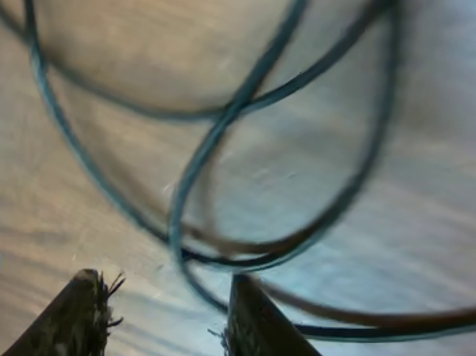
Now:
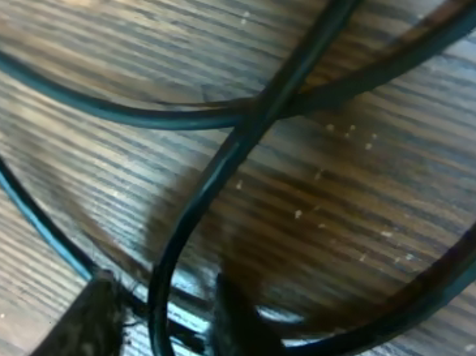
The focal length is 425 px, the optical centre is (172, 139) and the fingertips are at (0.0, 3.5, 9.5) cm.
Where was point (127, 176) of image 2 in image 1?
[158, 154]
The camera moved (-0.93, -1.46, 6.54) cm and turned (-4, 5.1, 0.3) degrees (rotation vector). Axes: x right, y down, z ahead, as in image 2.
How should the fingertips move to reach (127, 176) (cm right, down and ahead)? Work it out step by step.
Match in image 1: (158, 154)
Lens distortion: small
Without the rotation = (158, 154) rotated by (4, -5.1, -0.3) degrees = (120, 124)
Disparity in y = 124 - 176 = -52 px
Pixels from centre = 124 - 139 = -15 px
Depth = (focal length * move down - pixels from centre * move ahead) / disparity = (425 * (-1.46) - (-15) * 6.54) / (-52) = (-620.5 - (-98.1)) / (-52) = -522.4 / (-52) = 10.0 cm
Right of the camera = (x - centre x) * depth / focal length = (127 - 172) * 10.0 / 425 = -1.1 cm
Down from the camera = (y - centre y) * depth / focal length = (176 - 139) * 10.0 / 425 = 0.9 cm
From the fingertips = (right, down, depth) - fingertips = (-1.1, 0.9, 10.0) - (0.0, 3.5, 9.5) = (-1.1, -2.6, 0.5) cm
Between the fingers? no
